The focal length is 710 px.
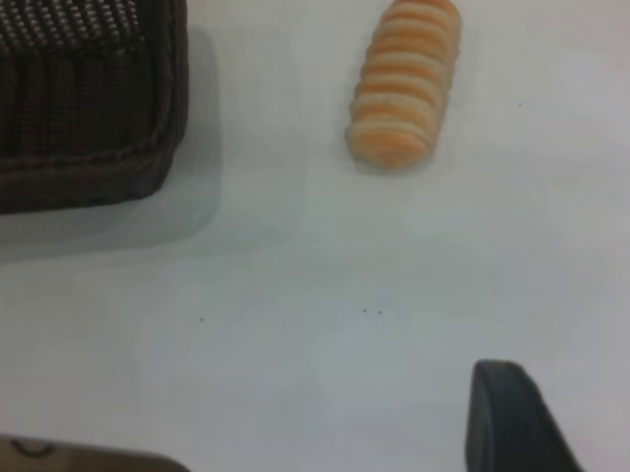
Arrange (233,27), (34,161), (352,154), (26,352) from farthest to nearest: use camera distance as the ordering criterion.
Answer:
(233,27), (352,154), (26,352), (34,161)

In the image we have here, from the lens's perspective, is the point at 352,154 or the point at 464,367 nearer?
the point at 464,367

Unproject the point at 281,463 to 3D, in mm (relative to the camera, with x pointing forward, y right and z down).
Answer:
(416, -19, 133)

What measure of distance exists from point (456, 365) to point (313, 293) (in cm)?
10.0

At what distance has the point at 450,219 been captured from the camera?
48.1 cm

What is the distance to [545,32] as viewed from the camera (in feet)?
1.795

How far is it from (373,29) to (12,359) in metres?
0.357

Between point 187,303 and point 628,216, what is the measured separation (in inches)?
11.59

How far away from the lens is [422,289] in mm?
460

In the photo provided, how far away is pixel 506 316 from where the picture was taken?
44.8 centimetres

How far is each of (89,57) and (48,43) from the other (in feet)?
0.101

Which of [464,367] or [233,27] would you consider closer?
[464,367]

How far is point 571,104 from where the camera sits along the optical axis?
1.694ft

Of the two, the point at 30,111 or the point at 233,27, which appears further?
the point at 233,27

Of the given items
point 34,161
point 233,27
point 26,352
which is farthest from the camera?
point 233,27

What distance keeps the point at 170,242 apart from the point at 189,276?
30mm

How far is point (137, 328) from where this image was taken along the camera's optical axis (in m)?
0.459

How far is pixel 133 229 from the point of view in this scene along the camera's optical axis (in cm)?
49.3

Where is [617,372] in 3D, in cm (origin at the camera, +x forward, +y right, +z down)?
(42.9, 17.9, 8.1)

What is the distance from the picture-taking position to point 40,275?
48.1cm

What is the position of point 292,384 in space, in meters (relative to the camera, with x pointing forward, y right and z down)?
(0.436, -0.014, 0.091)

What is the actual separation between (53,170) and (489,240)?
0.277 meters

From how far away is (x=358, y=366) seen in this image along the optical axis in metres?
0.439
